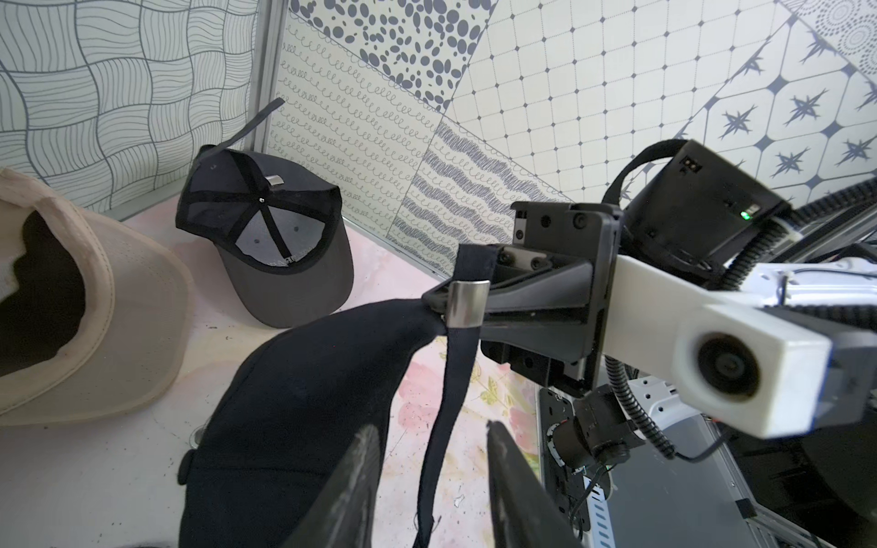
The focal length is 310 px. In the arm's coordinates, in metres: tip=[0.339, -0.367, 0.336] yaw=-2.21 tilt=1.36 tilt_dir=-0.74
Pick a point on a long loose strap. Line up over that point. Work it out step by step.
Long loose strap: at (446, 403)
Where the gripper would land: below the picture
Offset right in the picture ≈ 0.016 m
Offset up in the picture ≈ 0.024 m
Picture right, in the arm's axes = (cos(yaw), sin(yaw)) = (cos(-2.21), sin(-2.21)) = (-0.597, -0.803)
Picture up, in the arm's axes = (-sin(yaw), cos(yaw)) = (0.803, -0.597)
Move = offset right × picture right + offset up × picture up = 0.016 × (-0.597, -0.803) + 0.024 × (0.803, -0.597) = (0.010, -0.027) m
Target = tip + move = (0.339, -0.367) + (0.010, -0.027) = (0.349, -0.394) m
Length of the move = √(0.010² + (-0.027)²) = 0.029 m
Already lined up (within 0.02 m)? 0.029 ≥ 0.02, so no
